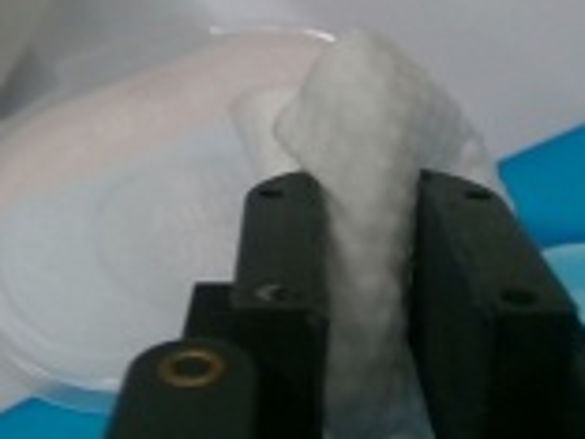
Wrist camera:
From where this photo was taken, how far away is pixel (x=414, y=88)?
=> ~106 mm
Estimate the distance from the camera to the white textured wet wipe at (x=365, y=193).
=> ~100 mm
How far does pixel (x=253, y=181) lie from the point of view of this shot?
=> ~130 mm
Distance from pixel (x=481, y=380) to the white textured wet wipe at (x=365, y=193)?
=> ~31 mm
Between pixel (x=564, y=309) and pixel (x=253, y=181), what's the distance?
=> ~65 mm
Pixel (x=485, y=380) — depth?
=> ~75 mm
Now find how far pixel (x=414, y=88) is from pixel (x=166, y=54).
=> ~139 mm
